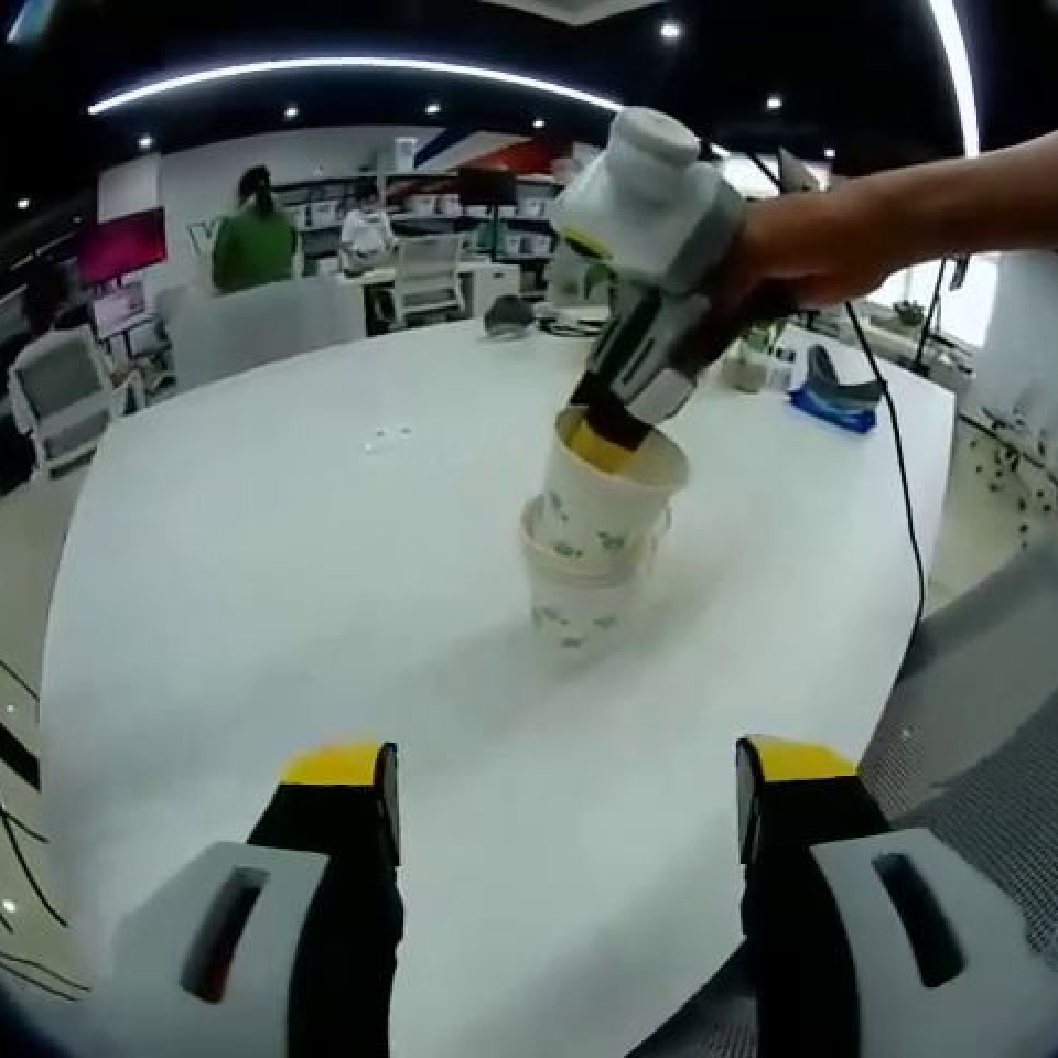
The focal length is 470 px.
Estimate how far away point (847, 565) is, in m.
0.41
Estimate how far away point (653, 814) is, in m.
0.22
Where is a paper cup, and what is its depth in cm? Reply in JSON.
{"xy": [594, 516], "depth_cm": 23.8}
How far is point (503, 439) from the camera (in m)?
0.57
